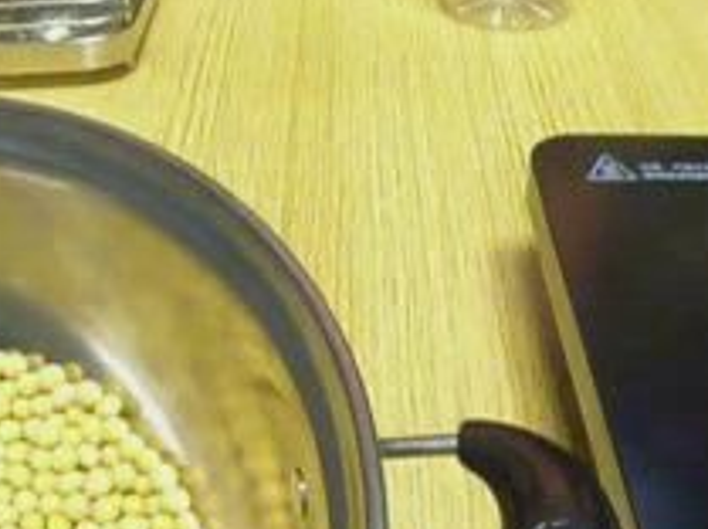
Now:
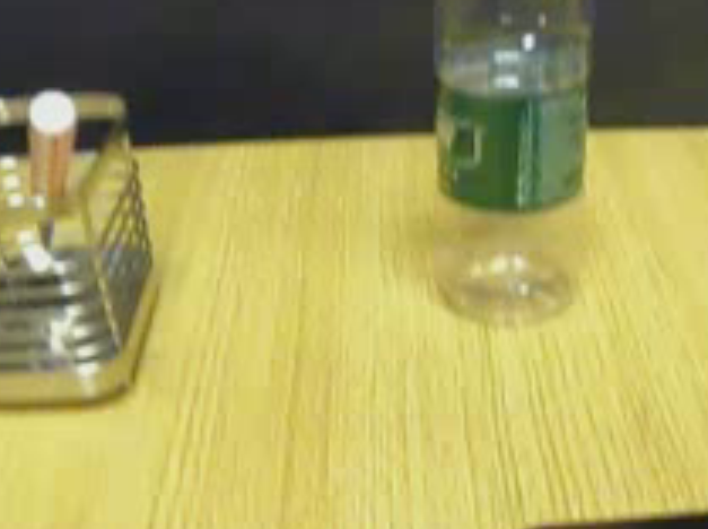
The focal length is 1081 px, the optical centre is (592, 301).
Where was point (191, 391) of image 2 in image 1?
[193, 71]
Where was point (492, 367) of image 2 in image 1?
[491, 62]
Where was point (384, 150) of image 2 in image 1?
out of view
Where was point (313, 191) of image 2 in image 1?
out of view
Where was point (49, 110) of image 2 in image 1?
out of view
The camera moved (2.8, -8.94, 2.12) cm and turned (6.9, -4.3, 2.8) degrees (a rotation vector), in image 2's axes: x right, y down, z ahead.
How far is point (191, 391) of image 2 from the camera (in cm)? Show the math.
In image 1: (193, 71)
Lens distortion: too large to triangulate
Depth by eye ≈ 41.9 cm
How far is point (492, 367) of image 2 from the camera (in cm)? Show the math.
In image 1: (491, 62)
Lens distortion: too large to triangulate
Depth by eye ≈ 44.5 cm
